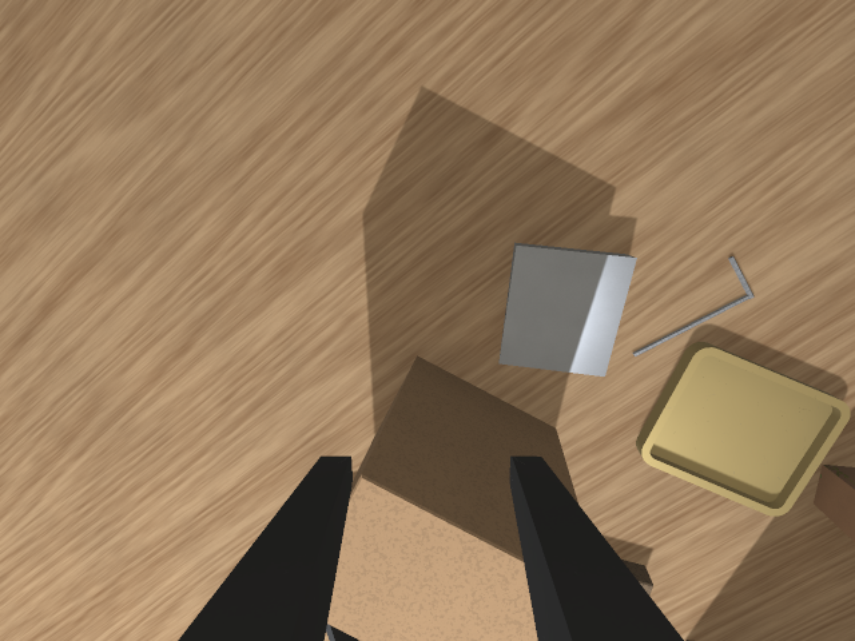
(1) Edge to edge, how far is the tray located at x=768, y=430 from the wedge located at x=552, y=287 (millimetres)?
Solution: ~36 mm
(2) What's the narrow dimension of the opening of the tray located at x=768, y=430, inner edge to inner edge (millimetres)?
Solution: ~71 mm
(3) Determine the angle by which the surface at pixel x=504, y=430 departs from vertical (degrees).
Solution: ~0°
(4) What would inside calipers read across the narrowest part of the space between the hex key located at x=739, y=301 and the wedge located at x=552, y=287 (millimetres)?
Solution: ~13 mm
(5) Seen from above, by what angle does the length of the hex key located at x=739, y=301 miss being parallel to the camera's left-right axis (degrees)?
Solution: ~31°
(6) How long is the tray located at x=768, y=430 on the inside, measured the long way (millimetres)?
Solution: ~86 mm
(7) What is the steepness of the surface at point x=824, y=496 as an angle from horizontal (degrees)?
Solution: ~90°
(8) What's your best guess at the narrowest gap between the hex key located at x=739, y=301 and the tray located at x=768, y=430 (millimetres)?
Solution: ~10 mm
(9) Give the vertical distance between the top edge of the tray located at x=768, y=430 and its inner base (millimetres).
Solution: ~8 mm
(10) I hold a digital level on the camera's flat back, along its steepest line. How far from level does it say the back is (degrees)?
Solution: ~14°
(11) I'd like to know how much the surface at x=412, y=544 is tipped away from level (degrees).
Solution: ~0°
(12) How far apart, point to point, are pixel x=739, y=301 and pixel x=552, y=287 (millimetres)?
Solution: ~110 mm
